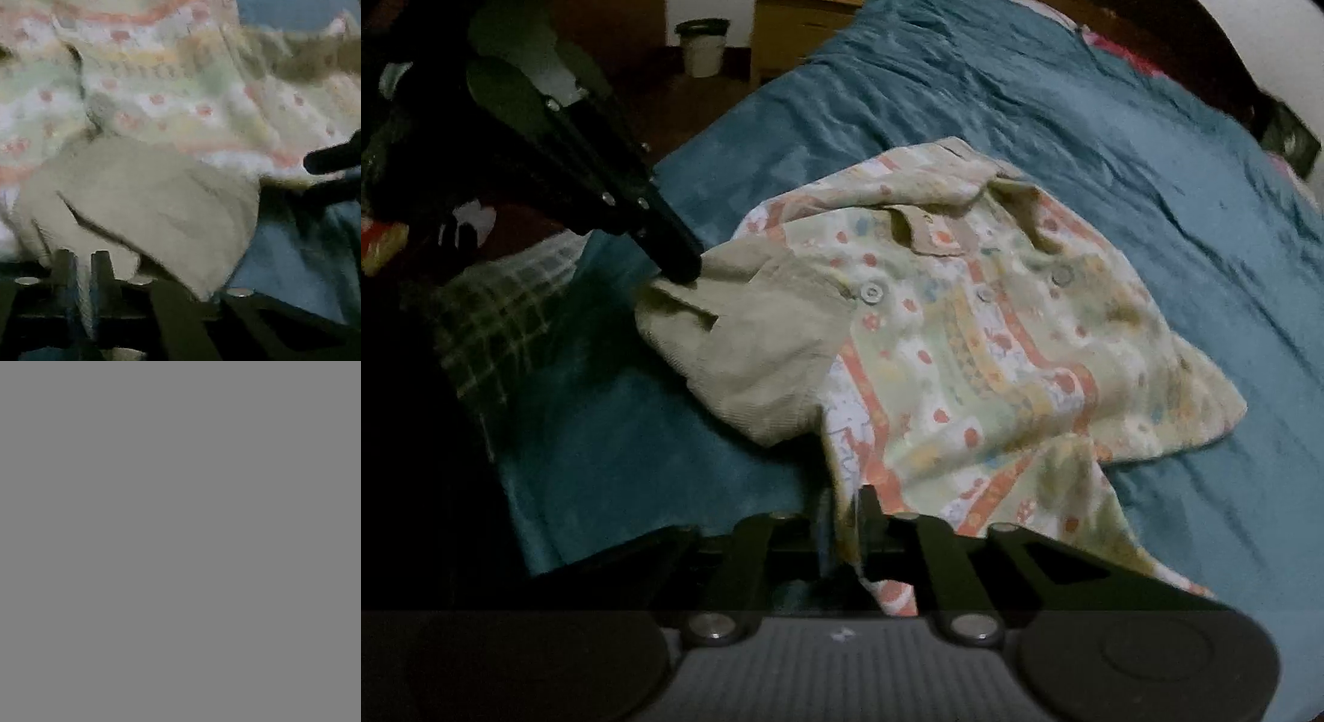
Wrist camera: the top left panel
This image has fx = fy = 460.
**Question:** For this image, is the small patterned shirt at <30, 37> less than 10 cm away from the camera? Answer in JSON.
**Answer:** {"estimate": false}

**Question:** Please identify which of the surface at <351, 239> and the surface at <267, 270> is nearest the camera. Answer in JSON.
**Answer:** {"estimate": "surface at <267, 270>"}

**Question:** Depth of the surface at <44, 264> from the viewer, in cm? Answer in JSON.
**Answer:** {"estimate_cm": 17.9}

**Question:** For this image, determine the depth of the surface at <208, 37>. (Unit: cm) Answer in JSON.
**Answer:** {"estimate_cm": 31.2}

